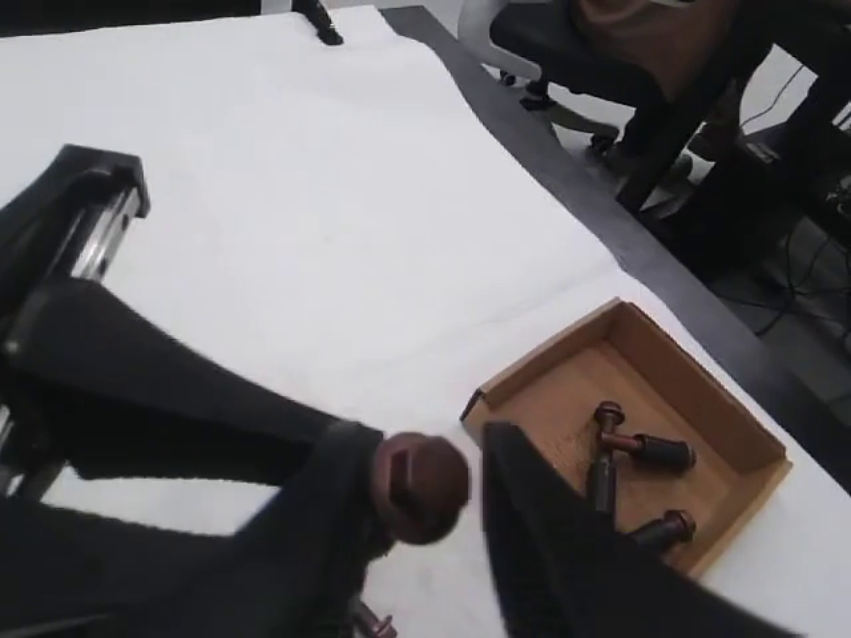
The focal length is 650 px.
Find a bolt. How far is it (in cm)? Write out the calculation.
Location: (419, 485)
Edge pixels: (420, 433), (420, 545)
Size in the image = 545 - 433 = 112 px
Real size: about 1.9 cm
Depth = focal length * real size / size in the image = 650 * 1.9 / 112 = 11.0 cm
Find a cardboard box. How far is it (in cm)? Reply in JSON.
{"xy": [713, 391], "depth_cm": 45.4}
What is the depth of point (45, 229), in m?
0.152
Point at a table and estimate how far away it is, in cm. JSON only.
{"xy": [333, 198], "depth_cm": 52.1}
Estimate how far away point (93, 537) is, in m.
0.107
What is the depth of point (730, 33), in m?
1.242
